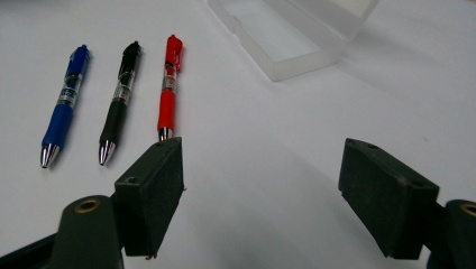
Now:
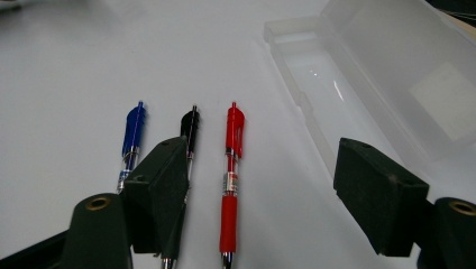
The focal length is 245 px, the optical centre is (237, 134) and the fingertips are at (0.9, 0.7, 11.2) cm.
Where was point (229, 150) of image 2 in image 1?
[168, 62]
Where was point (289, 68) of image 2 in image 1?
[223, 7]
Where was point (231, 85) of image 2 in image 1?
[171, 28]
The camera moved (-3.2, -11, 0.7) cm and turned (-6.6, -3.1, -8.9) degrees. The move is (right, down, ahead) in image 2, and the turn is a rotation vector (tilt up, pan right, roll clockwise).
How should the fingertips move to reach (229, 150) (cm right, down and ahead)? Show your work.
In image 1: (168, 62)
Lens distortion: small
Corrected for the turn = (168, 62) rotated by (6.6, 3.1, 8.9) degrees = (194, 22)
Disparity in y = 22 - 150 = -128 px
Pixels from centre = 22 - 134 = -112 px
Depth = (focal length · move down - pixels from centre · move ahead) / disparity = (245 · (-11) - (-112) · 0.7) / (-128) = (-2695 - (-78.4)) / (-128) = -2616.6 / (-128) = 20.4 cm
Right of the camera = (x - centre x) · depth / focal length = (229 - 237) · 20.4 / 245 = -0.7 cm
Down from the camera = (y - centre y) · depth / focal length = (150 - 134) · 20.4 / 245 = 1.3 cm
From the fingertips = (right, down, depth) - fingertips = (-0.7, 1.3, 20.4) - (0.9, 0.7, 11.2) = (-1.6, 0.6, 9.2) cm
Between the fingers? no
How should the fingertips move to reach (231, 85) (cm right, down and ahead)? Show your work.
In image 1: (171, 28)
Lens distortion: small
Corrected for the turn = (171, 28) rotated by (6.6, 3.1, 8.9) degrees = (202, -14)
Disparity in y = -14 - 85 = -99 px
Pixels from centre = -14 - 134 = -148 px
Depth = (focal length · move down - pixels from centre · move ahead) / disparity = (245 · (-11) - (-148) · 0.7) / (-99) = (-2695 - (-103.6)) / (-99) = -2591.4 / (-99) = 26.2 cm
Right of the camera = (x - centre x) · depth / focal length = (231 - 237) · 26.2 / 245 = -0.6 cm
Down from the camera = (y - centre y) · depth / focal length = (85 - 134) · 26.2 / 245 = -5.2 cm
From the fingertips = (right, down, depth) - fingertips = (-0.6, -5.2, 26.2) - (0.9, 0.7, 11.2) = (-1.5, -5.9, 15.0) cm
Between the fingers? no
